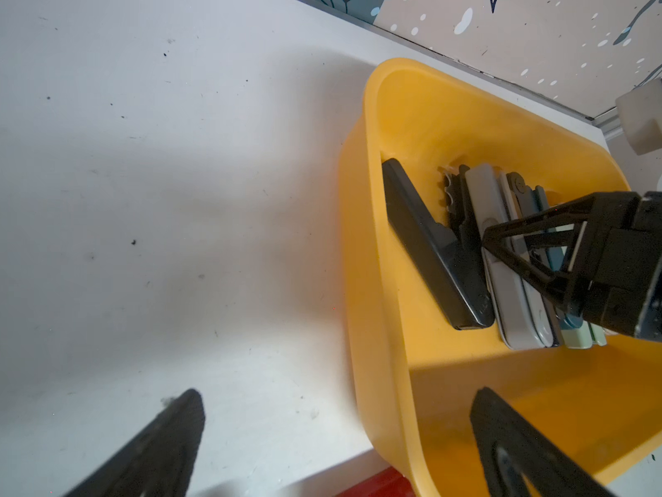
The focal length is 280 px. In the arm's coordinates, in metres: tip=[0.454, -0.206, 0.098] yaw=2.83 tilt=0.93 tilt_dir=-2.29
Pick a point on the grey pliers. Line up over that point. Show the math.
Grey pliers: pixel (509, 301)
Going straight down, the gripper lands at: (272, 381)
Error right in the picture: about 0.164 m
Error up in the picture: about 0.049 m
Picture right, in the arm's axes = (cos(yaw), sin(yaw)) = (cos(2.83), sin(2.83)) = (-0.952, 0.307)
Picture up, in the arm's axes = (-sin(yaw), cos(yaw)) = (-0.307, -0.952)
Move = error right * picture right + error up * picture up = 0.164 * (-0.952, 0.307) + 0.049 * (-0.307, -0.952) = (-0.171, 0.004) m
New position = tip + move = (0.454, -0.206) + (-0.171, 0.004) = (0.283, -0.202) m
Distance to move = sqrt((-0.171)^2 + 0.004^2) = 0.171 m
Lined up to begin with (within 0.02 m)? 0.171 >= 0.02, so no
